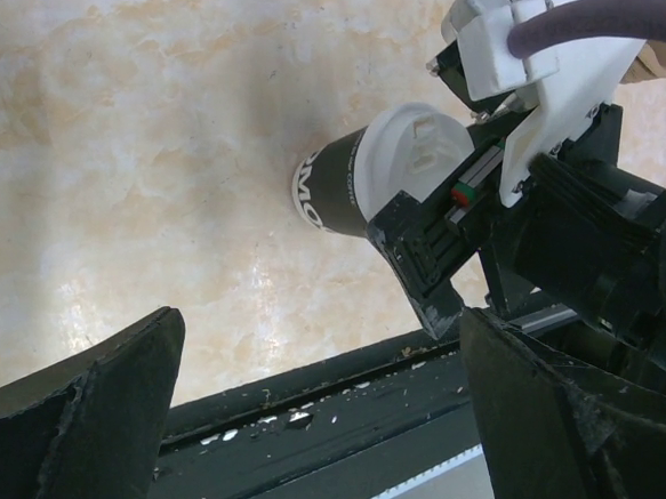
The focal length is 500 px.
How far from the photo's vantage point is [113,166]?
314mm

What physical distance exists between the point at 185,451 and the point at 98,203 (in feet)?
0.635

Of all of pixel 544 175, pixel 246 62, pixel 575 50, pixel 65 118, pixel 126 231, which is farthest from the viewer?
pixel 246 62

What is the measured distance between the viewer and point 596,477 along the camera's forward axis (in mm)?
77

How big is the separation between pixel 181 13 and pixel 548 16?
27.1cm

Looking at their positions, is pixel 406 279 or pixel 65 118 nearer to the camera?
pixel 406 279

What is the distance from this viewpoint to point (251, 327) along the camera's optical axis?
38.0cm

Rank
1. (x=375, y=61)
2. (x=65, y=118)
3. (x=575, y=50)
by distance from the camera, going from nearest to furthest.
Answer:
1. (x=575, y=50)
2. (x=65, y=118)
3. (x=375, y=61)

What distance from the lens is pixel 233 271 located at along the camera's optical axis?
36.6 centimetres

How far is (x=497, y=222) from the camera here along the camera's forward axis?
0.186 m

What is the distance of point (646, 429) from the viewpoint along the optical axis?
65 mm

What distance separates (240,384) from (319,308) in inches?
3.42

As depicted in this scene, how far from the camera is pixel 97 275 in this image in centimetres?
31.8

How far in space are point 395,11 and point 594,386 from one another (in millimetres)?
384

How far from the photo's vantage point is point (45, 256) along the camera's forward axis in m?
0.301

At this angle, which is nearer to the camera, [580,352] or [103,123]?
[103,123]

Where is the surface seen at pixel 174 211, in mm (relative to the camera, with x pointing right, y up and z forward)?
(-110, 26, 337)

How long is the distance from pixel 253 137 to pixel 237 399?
0.202 meters

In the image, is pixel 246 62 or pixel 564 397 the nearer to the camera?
pixel 564 397

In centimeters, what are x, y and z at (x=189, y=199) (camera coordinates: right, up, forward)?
(-10.1, 3.5, 34.2)

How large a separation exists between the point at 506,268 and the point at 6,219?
0.920ft

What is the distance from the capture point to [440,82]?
1.437 ft

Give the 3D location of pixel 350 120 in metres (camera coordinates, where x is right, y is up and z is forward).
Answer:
(0.013, 0.103, 0.397)
